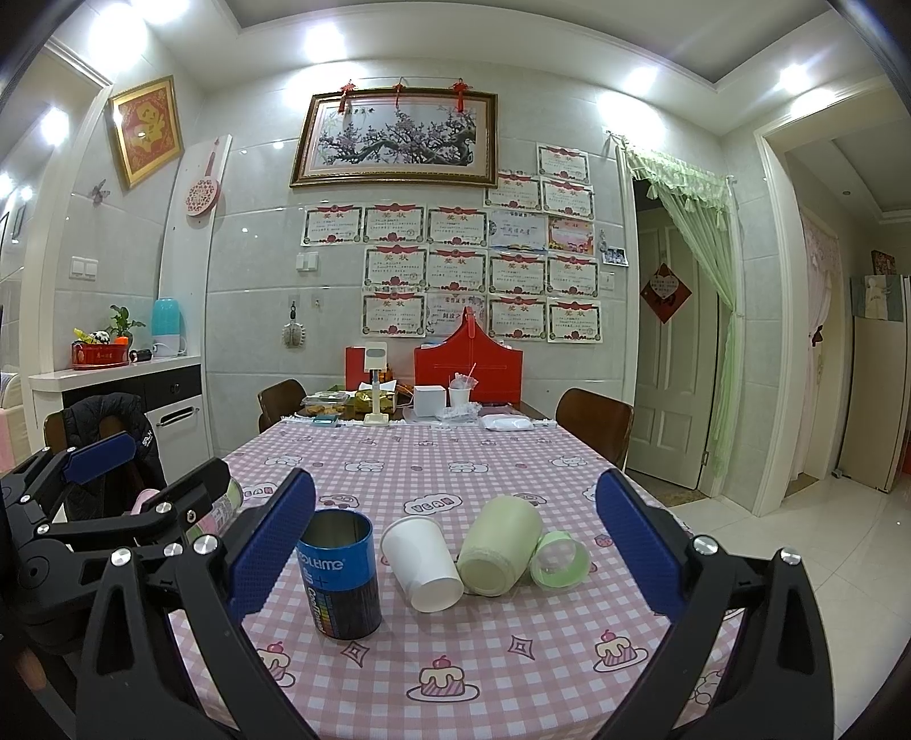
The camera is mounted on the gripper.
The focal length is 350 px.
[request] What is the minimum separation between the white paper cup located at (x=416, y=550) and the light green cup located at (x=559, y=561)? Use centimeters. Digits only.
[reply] 7.9
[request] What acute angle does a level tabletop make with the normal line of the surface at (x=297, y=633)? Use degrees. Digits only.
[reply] 90
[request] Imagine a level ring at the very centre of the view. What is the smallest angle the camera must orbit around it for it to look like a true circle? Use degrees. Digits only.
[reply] 84
